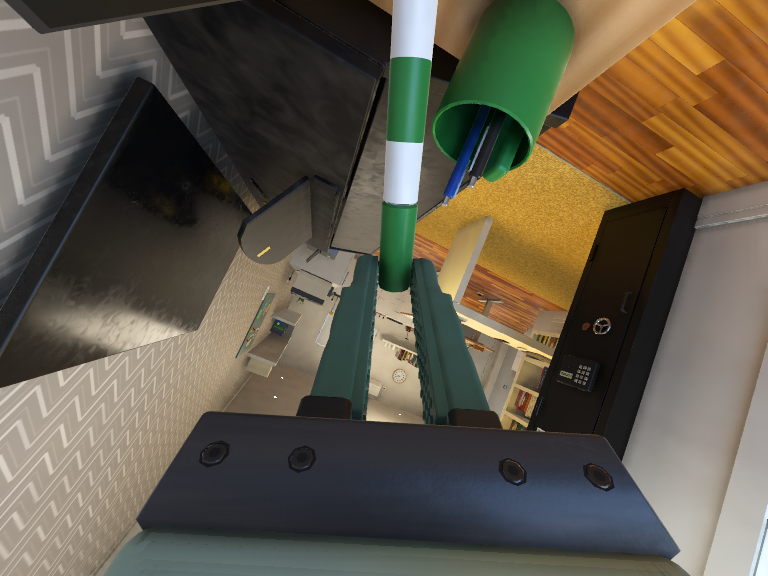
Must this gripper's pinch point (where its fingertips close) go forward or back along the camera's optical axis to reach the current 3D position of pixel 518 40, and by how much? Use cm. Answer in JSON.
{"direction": "forward", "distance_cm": 5.0}

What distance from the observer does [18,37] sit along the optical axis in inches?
11.80

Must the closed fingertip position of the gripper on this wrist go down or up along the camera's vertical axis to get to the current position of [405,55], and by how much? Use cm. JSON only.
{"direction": "up", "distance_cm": 7.5}

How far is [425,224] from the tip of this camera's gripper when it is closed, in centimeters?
277.4

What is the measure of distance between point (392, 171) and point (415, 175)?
0.010m

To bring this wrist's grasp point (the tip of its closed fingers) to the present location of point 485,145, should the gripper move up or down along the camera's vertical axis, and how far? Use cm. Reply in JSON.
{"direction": "up", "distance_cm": 9.4}

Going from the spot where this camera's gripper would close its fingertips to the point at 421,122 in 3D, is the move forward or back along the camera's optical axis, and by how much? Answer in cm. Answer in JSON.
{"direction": "back", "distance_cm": 4.4}

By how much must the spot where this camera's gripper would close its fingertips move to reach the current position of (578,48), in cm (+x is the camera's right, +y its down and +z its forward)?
(15.0, -18.2, 7.8)

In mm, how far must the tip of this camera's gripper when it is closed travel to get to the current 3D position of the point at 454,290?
2059

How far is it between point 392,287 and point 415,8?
109mm

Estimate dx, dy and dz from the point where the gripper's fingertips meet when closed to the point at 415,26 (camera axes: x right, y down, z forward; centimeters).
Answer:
(0.5, -8.2, -6.0)

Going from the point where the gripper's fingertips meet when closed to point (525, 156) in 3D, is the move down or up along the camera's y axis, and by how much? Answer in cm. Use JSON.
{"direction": "up", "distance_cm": 9.6}

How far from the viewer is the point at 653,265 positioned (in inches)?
49.06

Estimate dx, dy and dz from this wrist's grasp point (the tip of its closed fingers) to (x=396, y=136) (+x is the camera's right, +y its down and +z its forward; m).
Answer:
(-0.001, -0.052, -0.043)

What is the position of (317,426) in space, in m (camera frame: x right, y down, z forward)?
(-0.013, 0.027, 0.059)

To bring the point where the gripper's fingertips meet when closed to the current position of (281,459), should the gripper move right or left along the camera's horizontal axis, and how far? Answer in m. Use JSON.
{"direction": "left", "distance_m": 0.024}

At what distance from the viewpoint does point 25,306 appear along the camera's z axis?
0.387 metres

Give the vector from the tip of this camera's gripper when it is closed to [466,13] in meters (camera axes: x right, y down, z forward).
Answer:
(0.063, -0.219, 0.088)

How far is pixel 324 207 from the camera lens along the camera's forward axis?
0.753 meters
